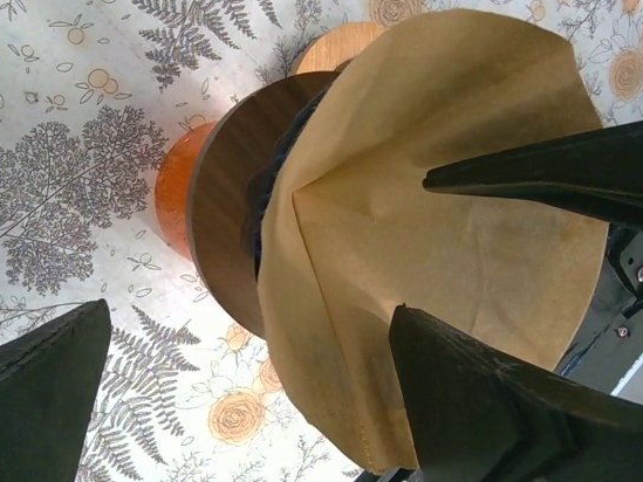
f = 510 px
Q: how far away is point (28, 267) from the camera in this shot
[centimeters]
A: 26.5 centimetres
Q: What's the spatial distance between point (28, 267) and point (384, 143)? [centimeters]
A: 22.0 centimetres
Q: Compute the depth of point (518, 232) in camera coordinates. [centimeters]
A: 15.6 centimetres
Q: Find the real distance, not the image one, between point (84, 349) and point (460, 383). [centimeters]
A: 9.0 centimetres
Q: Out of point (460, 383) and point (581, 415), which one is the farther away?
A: Point (460, 383)
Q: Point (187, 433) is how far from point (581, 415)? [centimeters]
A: 29.6 centimetres
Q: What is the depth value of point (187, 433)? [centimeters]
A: 32.0 centimetres
